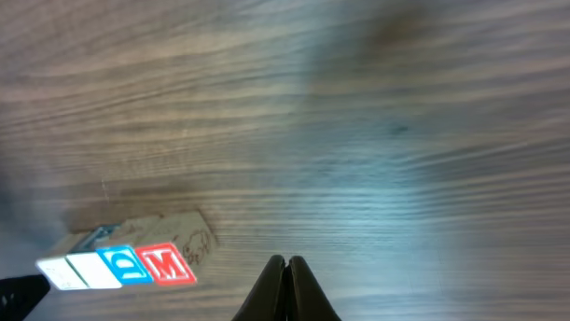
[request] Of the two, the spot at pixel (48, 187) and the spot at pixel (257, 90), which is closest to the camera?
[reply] spot at pixel (257, 90)
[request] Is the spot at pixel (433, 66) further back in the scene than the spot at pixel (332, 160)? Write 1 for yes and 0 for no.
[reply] 0
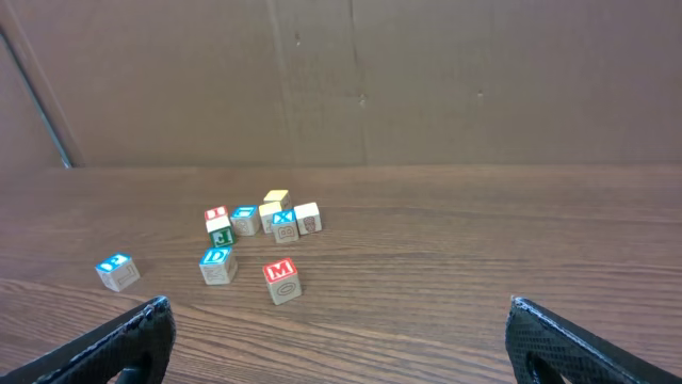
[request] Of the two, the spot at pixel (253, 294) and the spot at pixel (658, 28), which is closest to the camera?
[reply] spot at pixel (253, 294)
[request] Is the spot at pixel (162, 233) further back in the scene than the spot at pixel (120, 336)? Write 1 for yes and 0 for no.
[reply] 1
